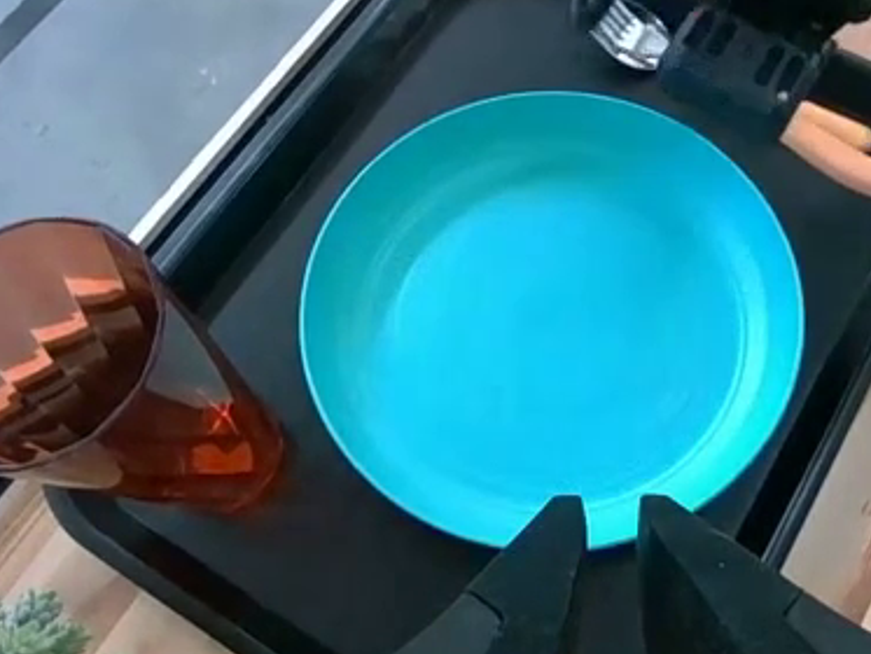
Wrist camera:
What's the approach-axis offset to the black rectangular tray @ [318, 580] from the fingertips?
0.222 meters
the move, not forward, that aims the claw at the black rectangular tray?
Left by 0.124 meters / down by 0.153 meters
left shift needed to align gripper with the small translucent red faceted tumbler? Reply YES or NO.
YES
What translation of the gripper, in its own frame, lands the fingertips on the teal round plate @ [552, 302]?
Left by 0.010 meters / down by 0.035 meters / forward by 0.312 meters
